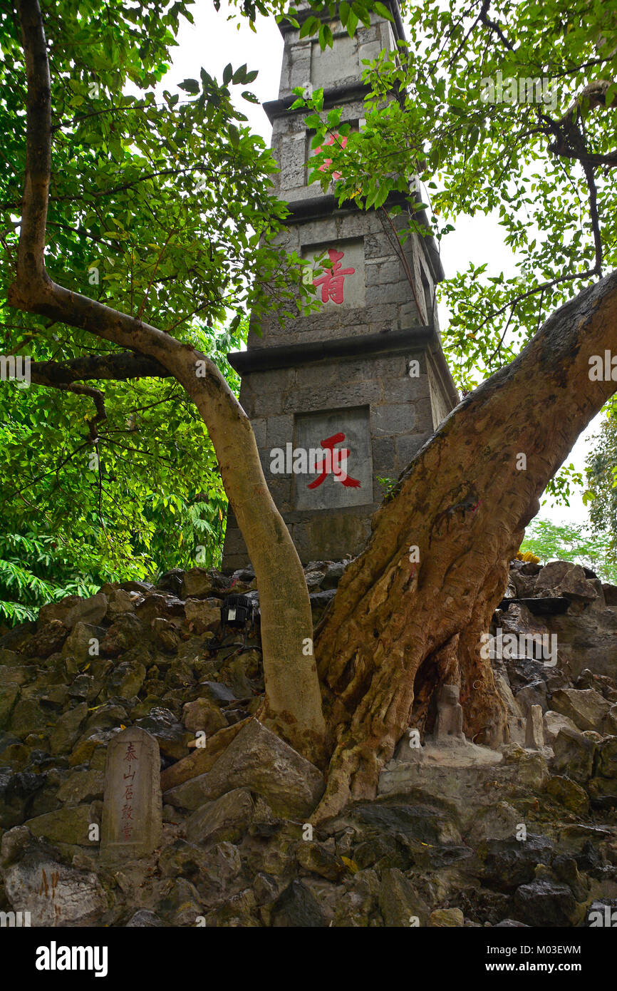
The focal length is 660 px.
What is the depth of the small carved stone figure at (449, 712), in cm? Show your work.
Endpoints: (451, 684), (449, 739)
Actual size: about 35.0 cm
Size in pixels = sqrt((451 - 449)^2 + (739 - 684)^2) = 55 px
Distance = focal length * actual size / size in pixels = 660 * 35.0 / 55 = 420.0 cm
